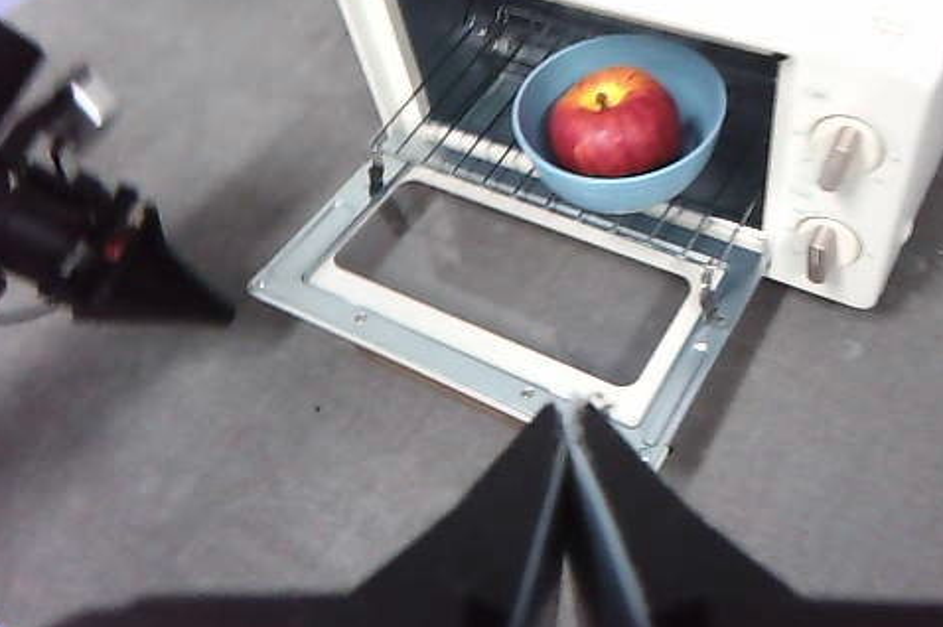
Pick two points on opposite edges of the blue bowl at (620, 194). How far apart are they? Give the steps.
Real size ≈ 11.7 cm
Edge pixels: (529, 74), (705, 162)
Size in the image = √((705 − 529)² + (162 − 74)²) = 197 px
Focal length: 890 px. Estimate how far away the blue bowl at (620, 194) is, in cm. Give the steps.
Distance = focal length × real size / size in the image = 890 × 11.7 / 197 = 52.9 cm
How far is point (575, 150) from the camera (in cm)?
49.4
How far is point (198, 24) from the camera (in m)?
0.828
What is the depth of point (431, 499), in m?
0.512
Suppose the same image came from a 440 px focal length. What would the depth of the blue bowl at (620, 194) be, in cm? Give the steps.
Distance = focal length × real size / size in the image = 440 × 11.7 / 197 = 26.1 cm
